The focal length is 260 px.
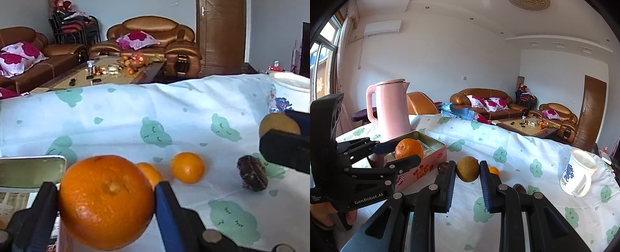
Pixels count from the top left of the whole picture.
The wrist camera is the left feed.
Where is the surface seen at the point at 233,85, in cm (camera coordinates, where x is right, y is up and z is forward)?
(15.5, 7.7, 47.3)

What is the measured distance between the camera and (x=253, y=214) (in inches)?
9.63

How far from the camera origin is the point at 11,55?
2336 mm

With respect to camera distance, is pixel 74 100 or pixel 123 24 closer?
pixel 74 100

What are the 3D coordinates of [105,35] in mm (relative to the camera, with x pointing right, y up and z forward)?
(-843, 1604, 4261)

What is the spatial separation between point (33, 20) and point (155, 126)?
405.0 cm

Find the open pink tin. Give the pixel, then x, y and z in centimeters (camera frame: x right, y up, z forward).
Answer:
[4,168], at (-16.1, -4.7, 23.9)

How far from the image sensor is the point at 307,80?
395 mm

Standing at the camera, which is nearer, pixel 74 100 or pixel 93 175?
pixel 93 175

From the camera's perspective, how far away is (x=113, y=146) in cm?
34.9

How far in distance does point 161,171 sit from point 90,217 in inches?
8.44

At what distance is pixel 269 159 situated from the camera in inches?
5.12

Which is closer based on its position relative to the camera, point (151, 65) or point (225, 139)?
point (225, 139)

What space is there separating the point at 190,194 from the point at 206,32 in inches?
167.65

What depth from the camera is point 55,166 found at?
250 millimetres

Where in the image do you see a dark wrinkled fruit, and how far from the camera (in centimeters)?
[253, 178], 26.4 centimeters

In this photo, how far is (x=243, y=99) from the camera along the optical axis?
46.0 centimetres

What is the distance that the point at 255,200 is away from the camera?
265 mm
